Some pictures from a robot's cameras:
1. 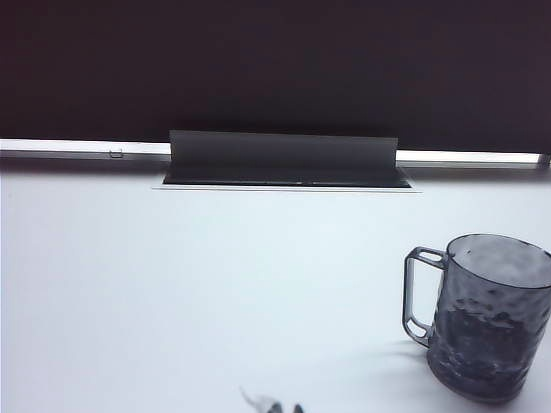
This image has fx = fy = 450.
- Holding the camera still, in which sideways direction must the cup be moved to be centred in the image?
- Left
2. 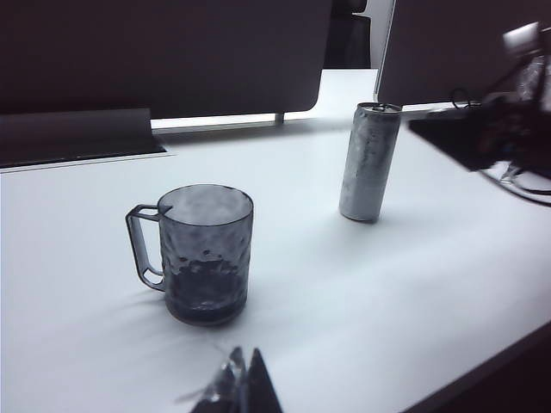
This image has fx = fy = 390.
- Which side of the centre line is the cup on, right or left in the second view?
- Left
